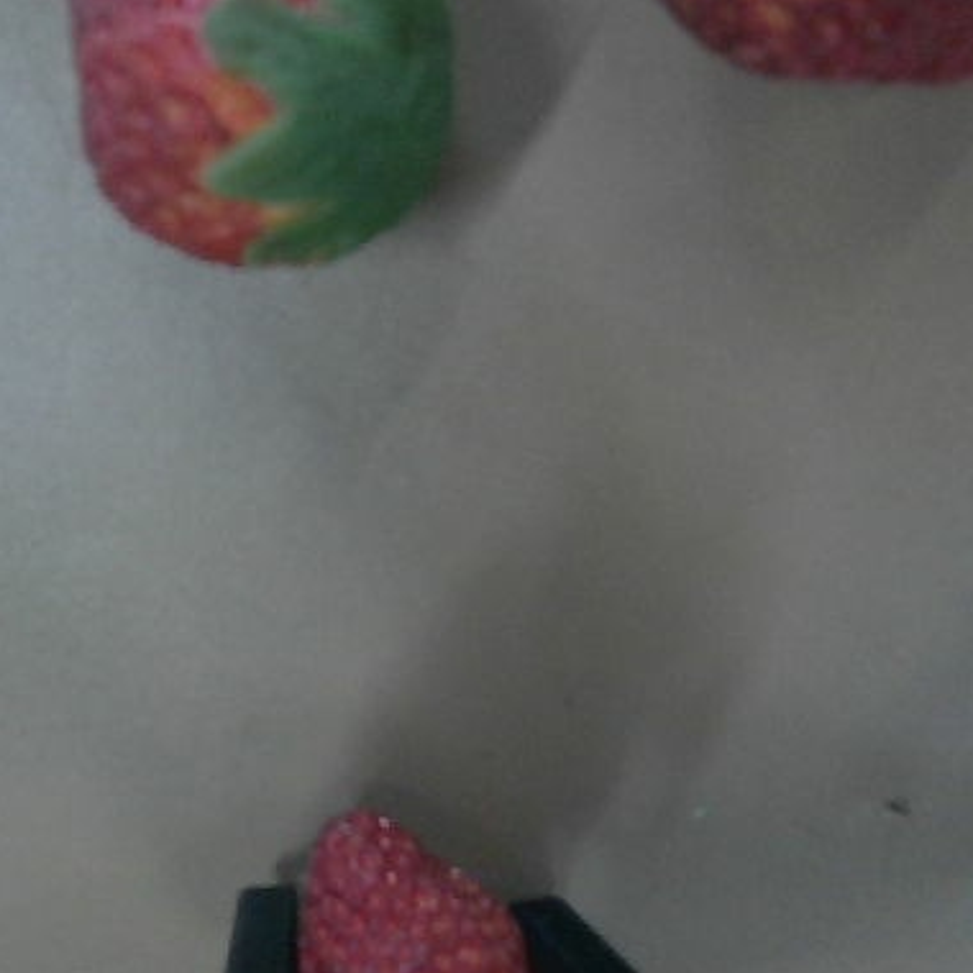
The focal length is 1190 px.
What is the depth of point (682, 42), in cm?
10.9
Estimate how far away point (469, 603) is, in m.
0.134
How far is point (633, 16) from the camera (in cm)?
10.9
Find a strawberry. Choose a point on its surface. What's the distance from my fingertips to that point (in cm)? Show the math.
Where the fingertips would meet: at (411, 962), depth ≈ 16.0 cm
Strawberry: at (262, 57), depth ≈ 8.9 cm
Forward = object depth − fingertip depth = 8.9 − 16.0 = -7.1 cm
Right of the fingertips ≈ -1.7 cm
Down from the fingertips ≈ -9.3 cm
Distance = √(forward² + right² + down²) = √((-7.1)² + (-1.7)² + (-9.3)²) = 11.8 cm
